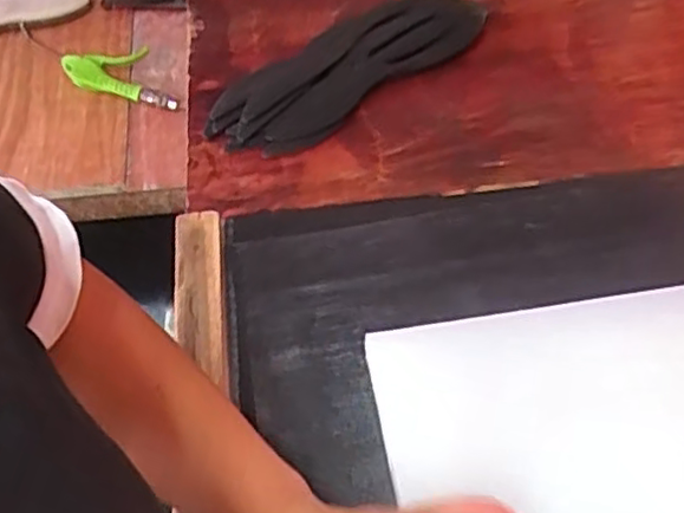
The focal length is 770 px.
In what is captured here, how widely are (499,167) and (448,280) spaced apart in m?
0.140

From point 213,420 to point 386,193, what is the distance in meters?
0.294

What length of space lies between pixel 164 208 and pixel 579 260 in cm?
54.9

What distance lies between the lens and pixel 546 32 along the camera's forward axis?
742 mm

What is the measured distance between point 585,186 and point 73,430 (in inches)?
18.40

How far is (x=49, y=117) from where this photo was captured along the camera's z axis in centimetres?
106.6

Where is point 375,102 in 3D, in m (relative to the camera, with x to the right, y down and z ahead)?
(0.028, -0.130, 0.667)

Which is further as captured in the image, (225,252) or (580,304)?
(225,252)

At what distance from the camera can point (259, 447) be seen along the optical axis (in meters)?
0.395

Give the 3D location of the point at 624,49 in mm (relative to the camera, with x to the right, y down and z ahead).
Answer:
(258, -188, 729)

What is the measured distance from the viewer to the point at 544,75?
0.700 m

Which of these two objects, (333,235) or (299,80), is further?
(299,80)

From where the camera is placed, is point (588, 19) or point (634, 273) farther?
point (588, 19)

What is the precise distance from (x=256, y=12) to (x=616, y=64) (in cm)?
34.7

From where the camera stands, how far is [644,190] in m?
0.599

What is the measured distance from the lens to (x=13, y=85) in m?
1.117

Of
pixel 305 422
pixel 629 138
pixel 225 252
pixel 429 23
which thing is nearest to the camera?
pixel 305 422

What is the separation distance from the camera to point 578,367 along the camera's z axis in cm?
48.6

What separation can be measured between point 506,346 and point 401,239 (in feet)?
0.419

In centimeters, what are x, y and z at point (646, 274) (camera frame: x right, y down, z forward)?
(20.5, 1.3, 52.6)

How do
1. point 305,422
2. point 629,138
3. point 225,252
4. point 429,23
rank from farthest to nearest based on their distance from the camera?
point 429,23
point 629,138
point 225,252
point 305,422

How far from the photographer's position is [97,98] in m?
1.063

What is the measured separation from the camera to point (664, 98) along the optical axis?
0.687m
